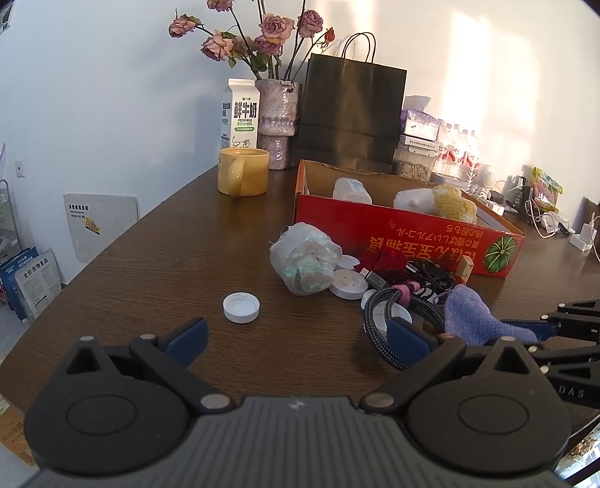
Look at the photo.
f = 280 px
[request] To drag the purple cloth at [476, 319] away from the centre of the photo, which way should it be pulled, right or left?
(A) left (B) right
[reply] B
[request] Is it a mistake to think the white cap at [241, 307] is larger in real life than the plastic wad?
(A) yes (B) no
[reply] A
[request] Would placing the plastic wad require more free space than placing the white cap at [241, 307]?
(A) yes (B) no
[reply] A
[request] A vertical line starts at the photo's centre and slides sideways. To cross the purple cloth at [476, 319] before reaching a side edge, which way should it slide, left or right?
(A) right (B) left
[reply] A
